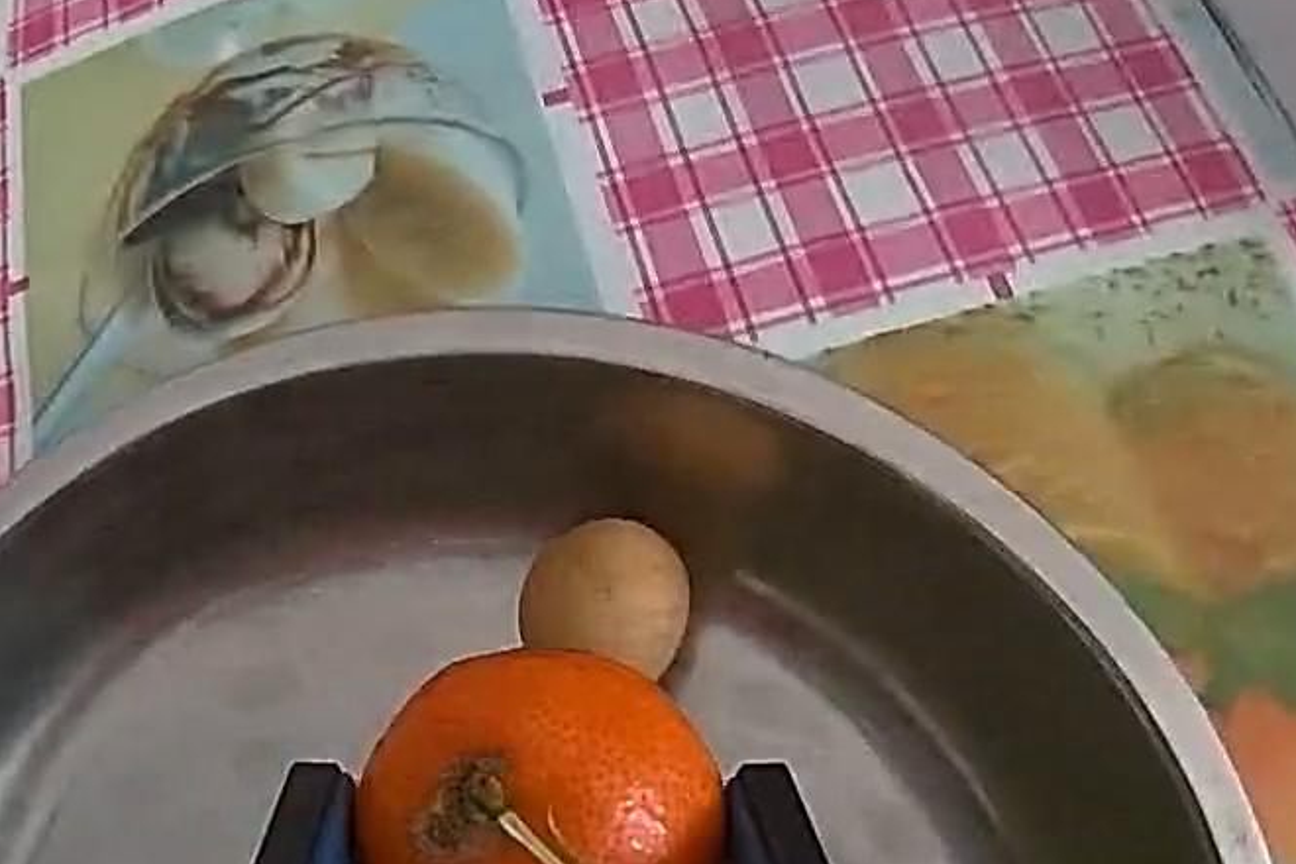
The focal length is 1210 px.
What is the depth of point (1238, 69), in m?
0.201
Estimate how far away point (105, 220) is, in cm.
23.6
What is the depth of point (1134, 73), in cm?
20.5
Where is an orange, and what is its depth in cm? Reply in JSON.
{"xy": [544, 835], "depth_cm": 10.3}
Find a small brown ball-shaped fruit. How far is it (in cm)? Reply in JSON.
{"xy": [607, 594], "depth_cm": 16.8}
